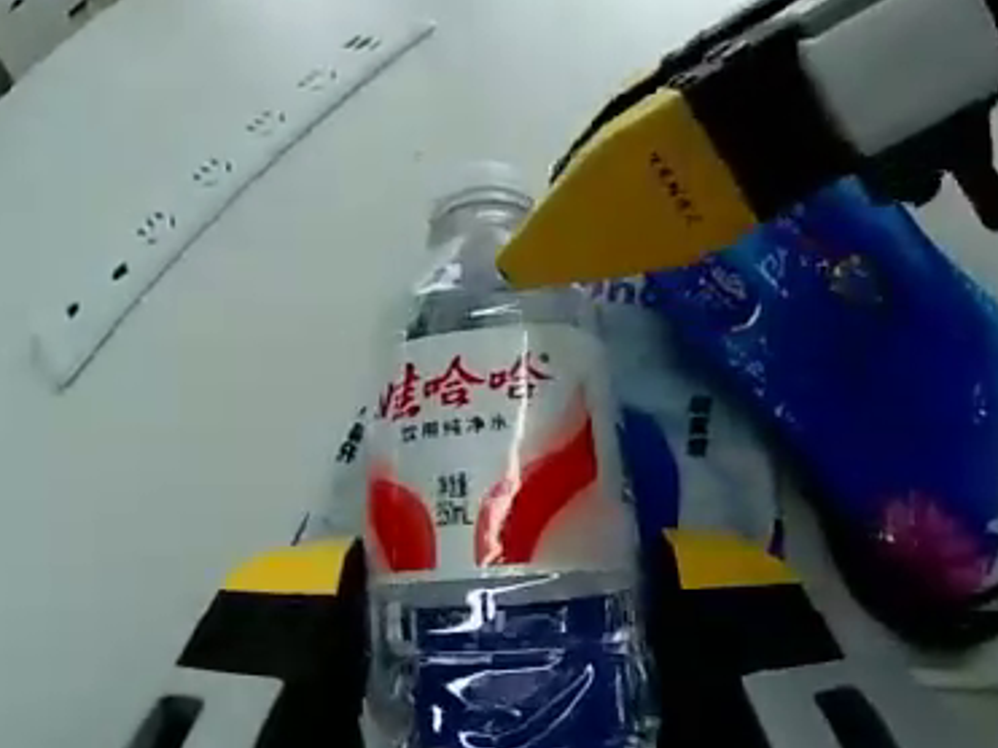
### If a reach ended at the blue packet at <940, 423> instead of the long white power strip at <73, 326>, which way must the arm go to fix it, left or right?
A: right
B: left
B

### If you packed items into a bag while scanning the picture left to right, would the blue packet at <940, 423> go in after the long white power strip at <73, 326>?
A: yes
B: no
A

### Would the blue packet at <940, 423> need a longer hook than the long white power strip at <73, 326> to pull it in to the camera?
A: yes
B: no
B

### Would the lens need a longer focus distance for the long white power strip at <73, 326> than for the red-and-white label at <490, 421>?
A: no
B: yes
B

